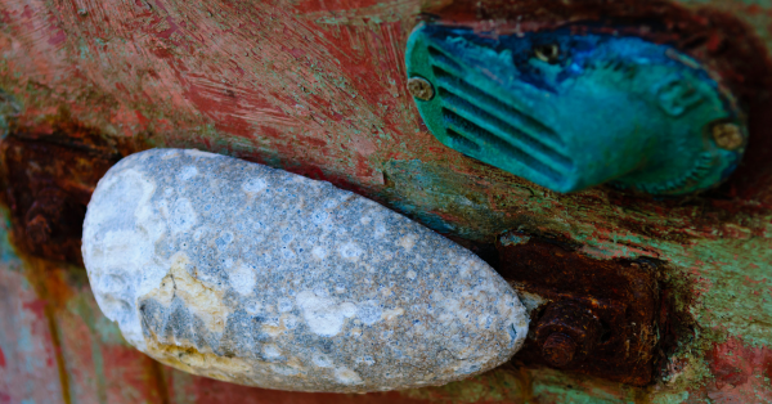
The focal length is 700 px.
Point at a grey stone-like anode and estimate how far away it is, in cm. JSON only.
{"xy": [287, 281], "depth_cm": 28.3}
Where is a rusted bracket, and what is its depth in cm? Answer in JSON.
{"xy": [584, 308], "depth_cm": 27.9}
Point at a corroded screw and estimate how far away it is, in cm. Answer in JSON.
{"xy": [566, 333], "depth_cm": 27.7}
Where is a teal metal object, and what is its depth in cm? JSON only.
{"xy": [577, 108], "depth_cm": 22.1}
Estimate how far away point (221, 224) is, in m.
0.292
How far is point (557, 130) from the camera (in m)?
0.223
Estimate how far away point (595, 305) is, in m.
0.278
